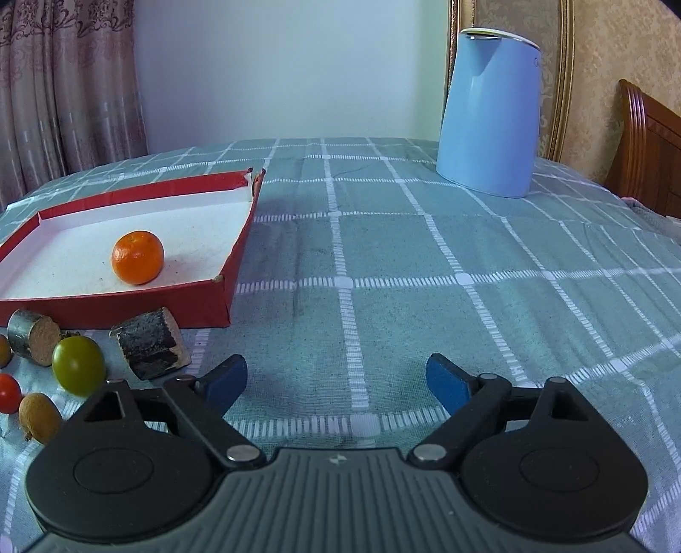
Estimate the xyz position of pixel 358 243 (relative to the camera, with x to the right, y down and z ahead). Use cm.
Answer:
(1.6, -3.4, 26.2)

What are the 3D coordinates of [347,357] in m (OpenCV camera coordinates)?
(0.005, 0.039, 0.168)

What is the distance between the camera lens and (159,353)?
0.452 ft

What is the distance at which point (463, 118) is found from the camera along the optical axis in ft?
1.204

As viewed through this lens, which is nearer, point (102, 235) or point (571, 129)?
point (102, 235)

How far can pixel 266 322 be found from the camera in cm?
18.8

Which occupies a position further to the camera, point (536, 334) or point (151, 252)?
point (151, 252)

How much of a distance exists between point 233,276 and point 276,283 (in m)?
0.033

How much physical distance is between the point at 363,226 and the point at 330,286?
92 mm

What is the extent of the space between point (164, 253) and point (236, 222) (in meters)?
0.074

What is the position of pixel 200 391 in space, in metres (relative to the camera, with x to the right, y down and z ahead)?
(-0.044, 0.034, 0.090)

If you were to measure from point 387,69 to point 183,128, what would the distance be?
827mm

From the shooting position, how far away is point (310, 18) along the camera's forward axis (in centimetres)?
77.5

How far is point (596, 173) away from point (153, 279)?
125.0cm

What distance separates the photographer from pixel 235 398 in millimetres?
115

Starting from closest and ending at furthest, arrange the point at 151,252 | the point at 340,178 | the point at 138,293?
the point at 138,293
the point at 151,252
the point at 340,178

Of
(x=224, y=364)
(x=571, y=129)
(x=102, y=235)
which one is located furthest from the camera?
(x=571, y=129)

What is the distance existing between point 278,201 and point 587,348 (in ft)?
1.037

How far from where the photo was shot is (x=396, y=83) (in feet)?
2.852

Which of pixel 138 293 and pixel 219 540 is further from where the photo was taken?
pixel 138 293

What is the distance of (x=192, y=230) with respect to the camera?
0.906 feet

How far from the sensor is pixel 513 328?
185mm

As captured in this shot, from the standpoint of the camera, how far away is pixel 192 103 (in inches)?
39.79
